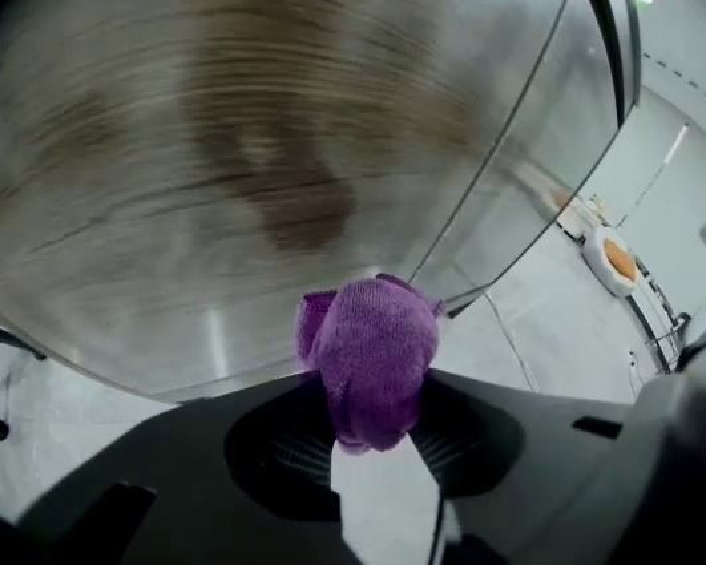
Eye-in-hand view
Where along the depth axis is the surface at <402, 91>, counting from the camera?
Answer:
About 6 centimeters.
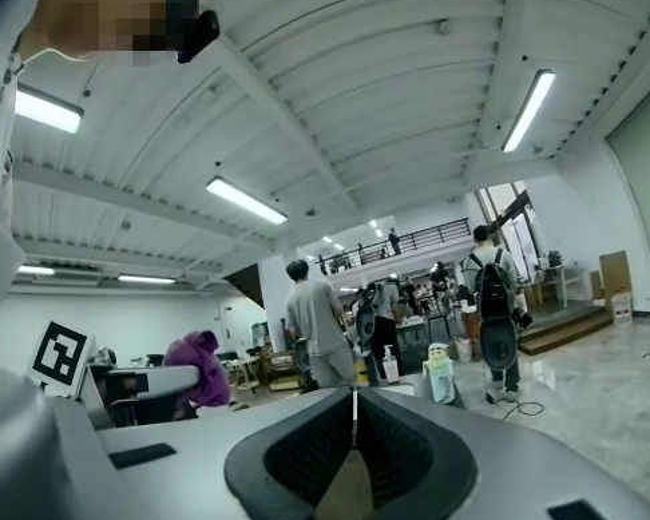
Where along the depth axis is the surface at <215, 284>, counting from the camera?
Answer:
About 513 centimeters.
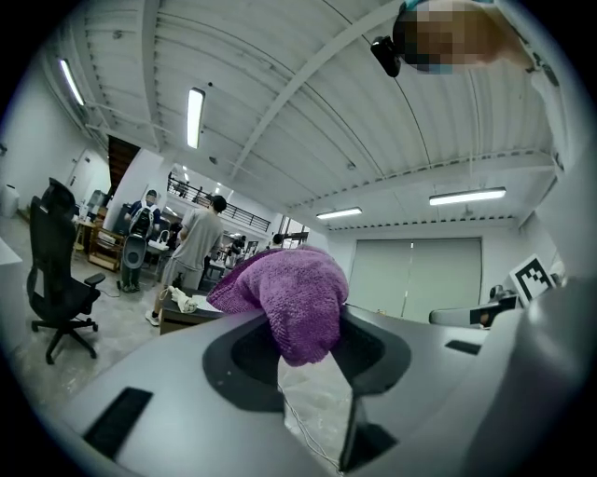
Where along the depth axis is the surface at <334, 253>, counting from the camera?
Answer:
About 486 centimeters.
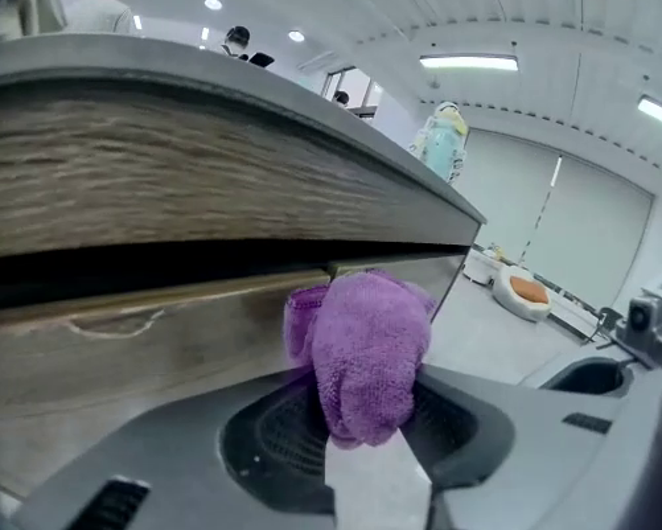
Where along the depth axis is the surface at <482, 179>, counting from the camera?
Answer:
About 279 centimeters.
